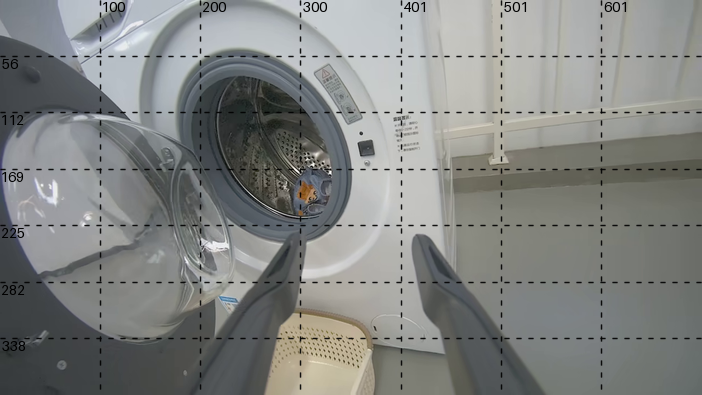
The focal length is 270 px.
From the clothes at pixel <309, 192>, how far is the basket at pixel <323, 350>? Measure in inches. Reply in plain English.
Around 13.5 inches, point to point.
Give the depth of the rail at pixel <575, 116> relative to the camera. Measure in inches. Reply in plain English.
39.7 inches, roughly.
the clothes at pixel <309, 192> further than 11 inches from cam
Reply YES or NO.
YES.
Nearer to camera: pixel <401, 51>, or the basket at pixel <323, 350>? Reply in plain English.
Pixel <401, 51> is the nearer one.
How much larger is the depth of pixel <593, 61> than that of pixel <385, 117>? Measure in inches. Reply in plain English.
About 22.6 inches.
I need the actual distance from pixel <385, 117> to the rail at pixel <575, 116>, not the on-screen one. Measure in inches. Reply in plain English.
Roughly 42.2 inches in a straight line.
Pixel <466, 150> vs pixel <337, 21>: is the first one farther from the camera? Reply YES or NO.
YES.
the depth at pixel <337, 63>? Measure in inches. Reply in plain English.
13.4 inches.
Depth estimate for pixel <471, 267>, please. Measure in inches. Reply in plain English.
About 29.3 inches.
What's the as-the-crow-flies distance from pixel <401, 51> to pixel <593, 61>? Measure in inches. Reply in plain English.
41.2 inches or so.
